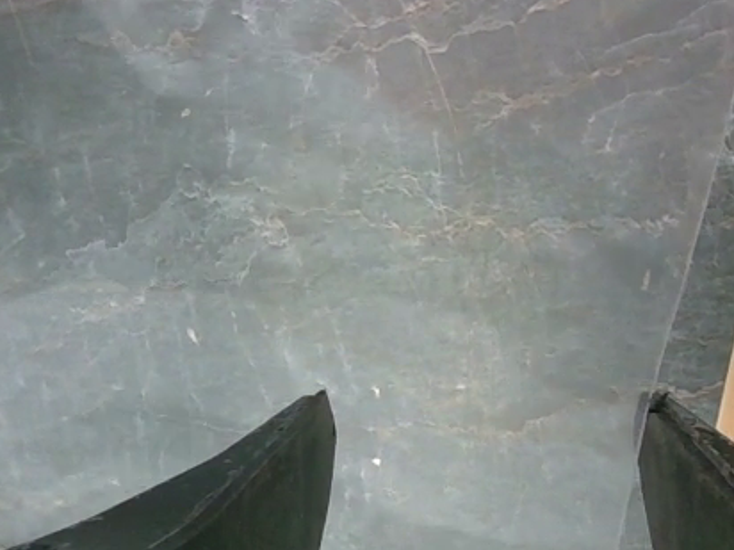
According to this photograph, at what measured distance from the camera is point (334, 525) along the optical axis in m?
0.263

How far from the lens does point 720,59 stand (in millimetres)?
181

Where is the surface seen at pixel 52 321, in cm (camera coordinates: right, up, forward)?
(-11.6, -1.8, 31.2)

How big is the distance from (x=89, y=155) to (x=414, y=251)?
0.127 m

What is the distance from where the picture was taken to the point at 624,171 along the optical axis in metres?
0.197

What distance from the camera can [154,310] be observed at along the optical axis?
286 mm

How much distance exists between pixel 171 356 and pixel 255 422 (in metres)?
0.040

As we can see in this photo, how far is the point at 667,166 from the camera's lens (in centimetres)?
19.1

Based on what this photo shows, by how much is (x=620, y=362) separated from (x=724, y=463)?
0.359ft

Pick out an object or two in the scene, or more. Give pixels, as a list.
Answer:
- clear pane (328, 162)

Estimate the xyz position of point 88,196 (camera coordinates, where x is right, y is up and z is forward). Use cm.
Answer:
(-9.6, 2.7, 29.1)

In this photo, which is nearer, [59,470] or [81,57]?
[81,57]

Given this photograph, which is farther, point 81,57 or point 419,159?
point 81,57

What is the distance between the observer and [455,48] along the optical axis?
8.46 inches

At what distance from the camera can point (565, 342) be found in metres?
0.212

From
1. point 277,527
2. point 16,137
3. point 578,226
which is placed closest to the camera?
point 277,527

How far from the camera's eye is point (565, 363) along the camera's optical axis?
0.699ft
